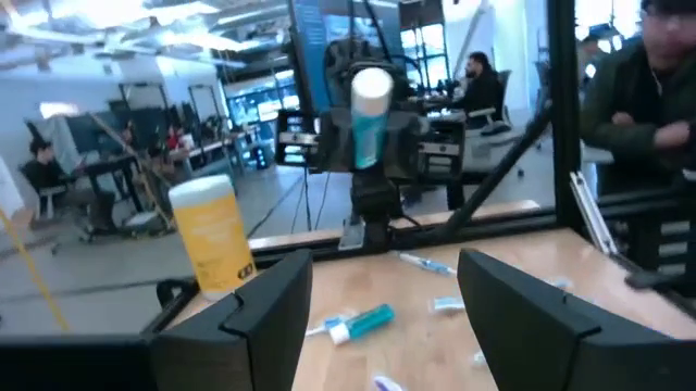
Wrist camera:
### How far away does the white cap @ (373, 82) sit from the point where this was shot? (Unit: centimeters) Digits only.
21

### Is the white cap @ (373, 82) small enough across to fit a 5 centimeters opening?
yes

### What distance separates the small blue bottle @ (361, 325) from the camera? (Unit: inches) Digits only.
19

